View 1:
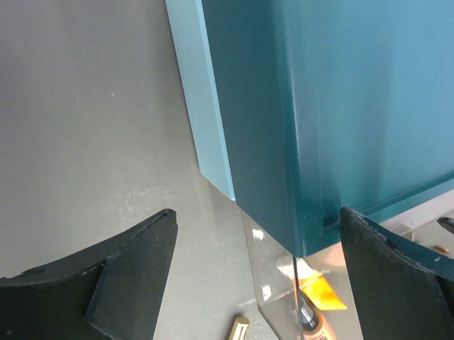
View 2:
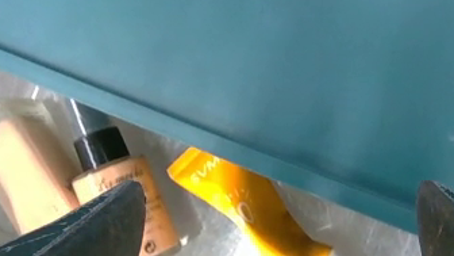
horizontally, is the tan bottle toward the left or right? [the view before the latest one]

right

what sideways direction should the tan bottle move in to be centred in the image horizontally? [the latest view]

right

